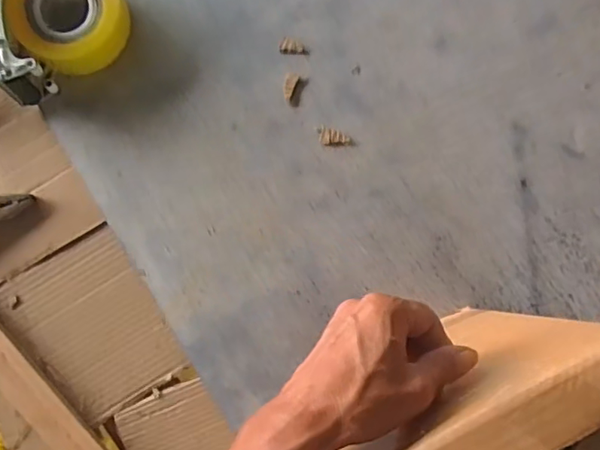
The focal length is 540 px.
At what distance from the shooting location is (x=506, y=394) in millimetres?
296

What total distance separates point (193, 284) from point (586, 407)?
17.60 inches

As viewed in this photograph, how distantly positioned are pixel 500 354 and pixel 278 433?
0.164 meters

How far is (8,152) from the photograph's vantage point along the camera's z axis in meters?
0.644

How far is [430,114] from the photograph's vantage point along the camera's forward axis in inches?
25.43

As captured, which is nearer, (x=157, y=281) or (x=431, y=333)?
(x=431, y=333)

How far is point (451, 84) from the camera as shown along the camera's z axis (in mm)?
651

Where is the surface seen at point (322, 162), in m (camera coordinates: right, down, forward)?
(0.027, -0.073, 0.645)

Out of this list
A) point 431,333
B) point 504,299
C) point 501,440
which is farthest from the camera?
point 504,299

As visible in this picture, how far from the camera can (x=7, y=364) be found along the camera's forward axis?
62.1 cm

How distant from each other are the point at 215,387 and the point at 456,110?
0.430 m

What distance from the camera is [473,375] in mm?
347

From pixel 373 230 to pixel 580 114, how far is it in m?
0.283

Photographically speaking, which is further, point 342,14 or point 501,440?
point 342,14

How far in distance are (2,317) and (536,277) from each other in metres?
0.620

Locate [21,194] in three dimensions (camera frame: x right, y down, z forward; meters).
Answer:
(-0.319, -0.034, 0.638)

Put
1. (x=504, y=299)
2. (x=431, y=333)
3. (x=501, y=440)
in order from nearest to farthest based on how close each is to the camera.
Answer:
(x=501, y=440) < (x=431, y=333) < (x=504, y=299)

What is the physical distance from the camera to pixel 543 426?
0.283 m

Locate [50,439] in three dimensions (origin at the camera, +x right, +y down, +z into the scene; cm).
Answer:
(-28.1, 24.3, 60.8)

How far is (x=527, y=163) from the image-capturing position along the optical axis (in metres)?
0.639

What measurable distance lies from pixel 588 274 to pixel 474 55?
0.957 ft

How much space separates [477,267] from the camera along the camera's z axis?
62.7 cm
